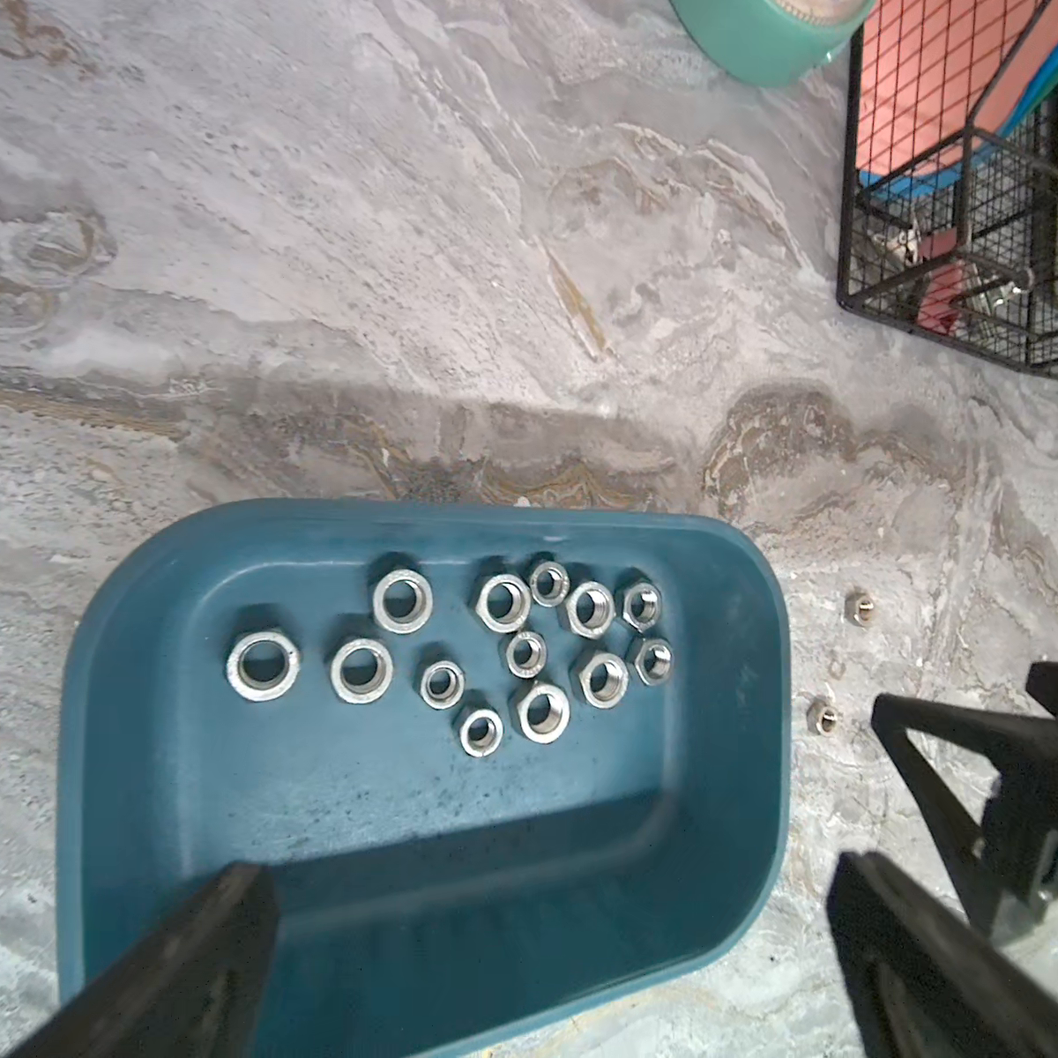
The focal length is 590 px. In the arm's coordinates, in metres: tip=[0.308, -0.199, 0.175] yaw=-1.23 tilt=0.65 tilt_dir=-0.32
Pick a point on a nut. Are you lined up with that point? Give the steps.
Nut: at (265, 659)
Where the gripper would land, going straight down: (390, 692)
Gap right in the image ~ -0.044 m
Gap up in the image ~ 0.013 m
Image right, in the arm's axes = (cos(yaw), sin(yaw)) = (cos(-1.23), sin(-1.23)) = (0.334, -0.942)
Image up, in the arm's axes = (-sin(yaw), cos(yaw)) = (0.942, 0.334)
Move = gap right * image right + gap up * image up = -0.044 * (0.334, -0.942) + 0.013 * (0.942, 0.334) = (-0.002, 0.046) m
Goal = tip + move = (0.308, -0.199) + (-0.002, 0.046) = (0.306, -0.153) m
Length of the move = sqrt((-0.002)**2 + 0.046**2) = 0.046 m
Lined up (within 0.02 m)? 0.046 >= 0.02, so no
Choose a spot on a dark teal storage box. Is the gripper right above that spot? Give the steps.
Dark teal storage box: at (495, 890)
Where the gripper would land, going straight down: (390, 692)
Gap right in the image ~ 0.045 m
Gap up in the image ~ -0.084 m
Image right, in the arm's axes = (cos(yaw), sin(yaw)) = (cos(-1.23), sin(-1.23)) = (0.334, -0.942)
Image up, in the arm's axes = (-sin(yaw), cos(yaw)) = (0.942, 0.334)
Move = gap right * image right + gap up * image up = 0.045 * (0.334, -0.942) + (-0.084) * (0.942, 0.334) = (-0.064, -0.070) m
Goal = tip + move = (0.308, -0.199) + (-0.064, -0.070) = (0.244, -0.269) m
Length of the move = sqrt((-0.064)**2 + (-0.070)**2) = 0.095 m
Lined up (within 0.02 m)? 0.095 >= 0.02, so no
